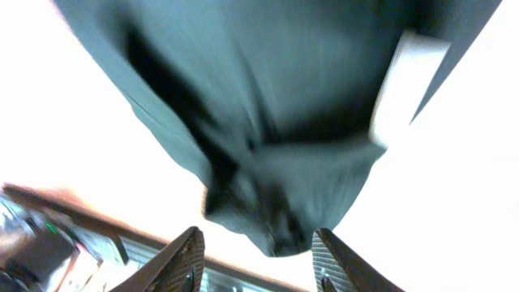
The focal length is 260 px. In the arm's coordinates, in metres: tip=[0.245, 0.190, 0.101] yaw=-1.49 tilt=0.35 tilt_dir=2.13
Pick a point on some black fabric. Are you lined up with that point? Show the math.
Black fabric: pixel (247, 77)
Going straight down, the gripper lands at: (303, 120)
Error right in the picture: about -0.037 m
Error up in the picture: about 0.026 m
Picture right, in the arm's axes = (cos(yaw), sin(yaw)) = (cos(-1.49), sin(-1.49)) = (0.081, -0.997)
Picture up, in the arm's axes = (-sin(yaw), cos(yaw)) = (0.997, 0.081)
Move = error right * picture right + error up * picture up = -0.037 * (0.081, -0.997) + 0.026 * (0.997, 0.081) = (0.023, 0.039) m
Target = tip + move = (0.245, 0.190) + (0.023, 0.039) = (0.268, 0.229) m
Distance to move = sqrt(0.023^2 + 0.039^2) = 0.045 m
Lined up (within 0.02 m)? 0.045 >= 0.02, so no
